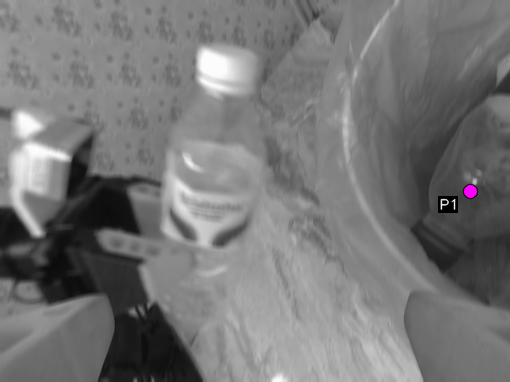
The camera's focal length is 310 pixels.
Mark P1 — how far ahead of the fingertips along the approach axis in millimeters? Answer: 79 millimetres
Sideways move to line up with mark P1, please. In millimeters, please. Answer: right: 114 millimetres
